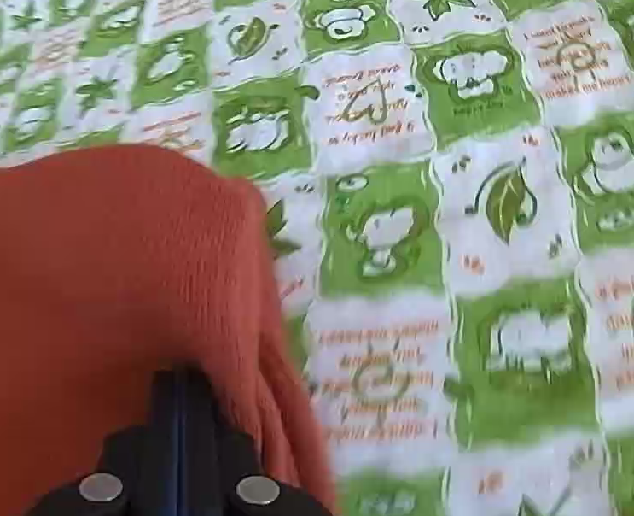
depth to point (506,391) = 5 inches.
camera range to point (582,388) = 5 inches.
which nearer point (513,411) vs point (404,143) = Point (513,411).
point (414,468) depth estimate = 5 inches.
